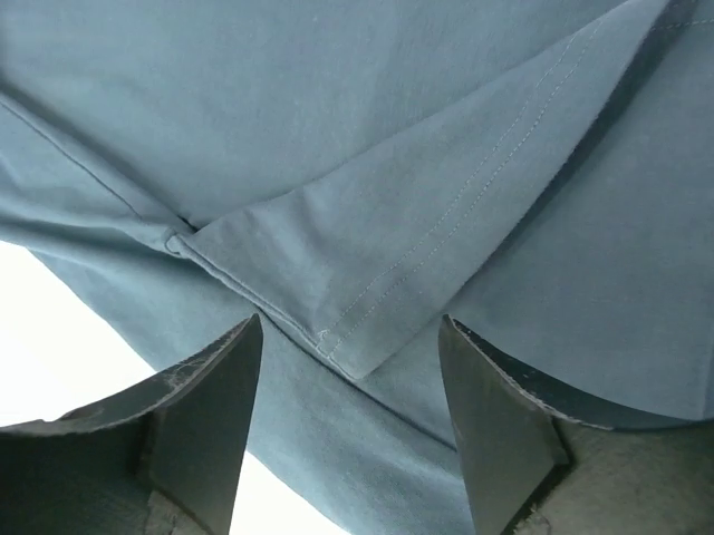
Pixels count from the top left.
the slate blue-grey shirt seen at (350,172) forward offset from the fingertips along the gripper's axis:
7 cm.
